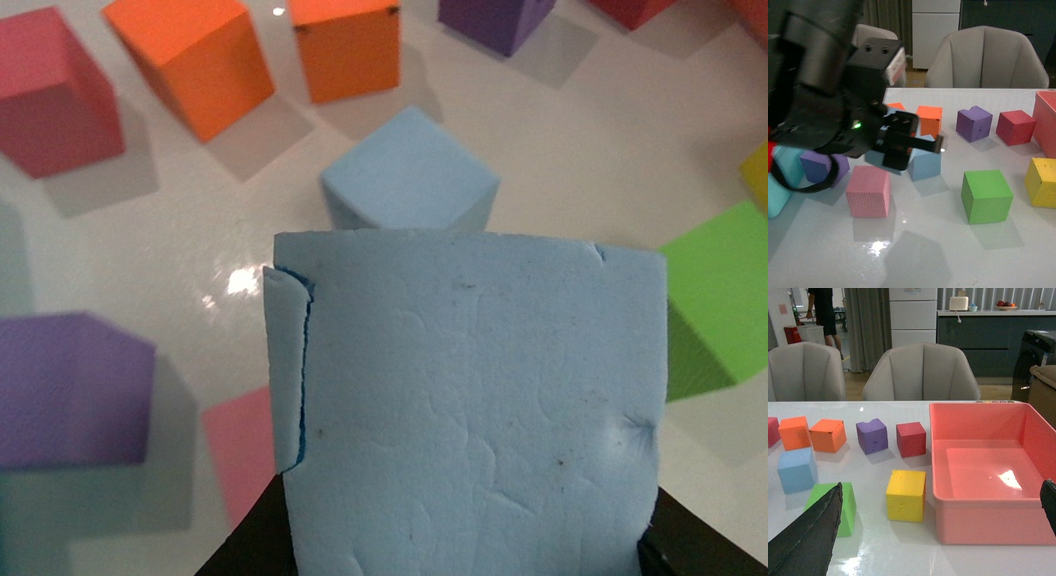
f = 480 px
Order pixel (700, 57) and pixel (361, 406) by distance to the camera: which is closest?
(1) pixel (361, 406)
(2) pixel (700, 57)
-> (1)
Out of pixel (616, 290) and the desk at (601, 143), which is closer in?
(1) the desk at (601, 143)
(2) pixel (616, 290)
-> (2)
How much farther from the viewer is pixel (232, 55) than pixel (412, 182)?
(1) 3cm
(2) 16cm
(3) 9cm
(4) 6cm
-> (4)
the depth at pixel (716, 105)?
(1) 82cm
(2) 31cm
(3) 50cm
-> (2)
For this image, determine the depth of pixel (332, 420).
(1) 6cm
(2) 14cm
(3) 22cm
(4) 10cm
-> (1)
